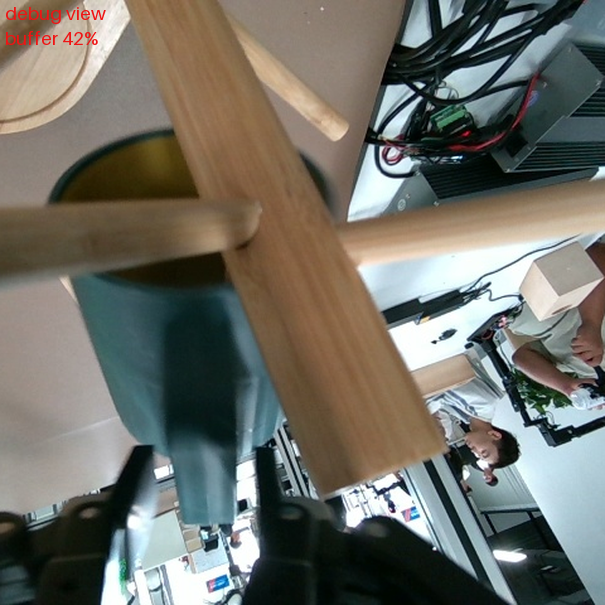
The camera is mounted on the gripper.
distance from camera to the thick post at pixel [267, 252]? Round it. approx. 4 inches
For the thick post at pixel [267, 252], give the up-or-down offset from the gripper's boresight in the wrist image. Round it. up 3 inches
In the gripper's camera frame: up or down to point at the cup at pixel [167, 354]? up
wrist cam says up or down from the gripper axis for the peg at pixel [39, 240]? up
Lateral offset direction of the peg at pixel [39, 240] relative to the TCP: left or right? left
